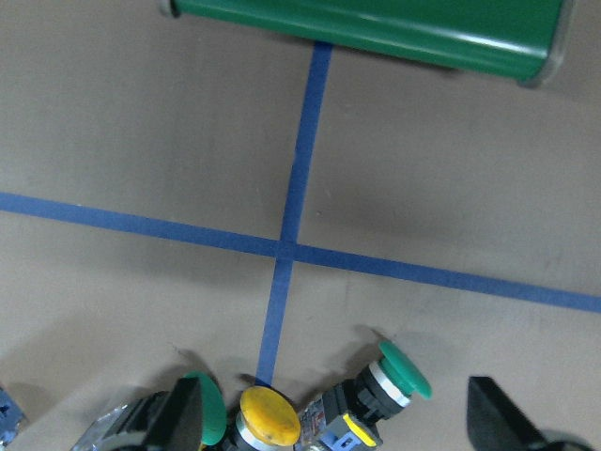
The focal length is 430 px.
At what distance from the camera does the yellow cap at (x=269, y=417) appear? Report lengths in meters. 0.233
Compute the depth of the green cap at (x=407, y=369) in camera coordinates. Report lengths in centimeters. 23.0
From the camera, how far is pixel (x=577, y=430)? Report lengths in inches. 10.7
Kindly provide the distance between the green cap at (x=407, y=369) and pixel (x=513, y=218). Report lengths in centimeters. 10.7
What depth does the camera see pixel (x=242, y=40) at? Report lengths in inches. 9.2
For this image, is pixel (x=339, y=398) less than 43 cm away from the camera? yes
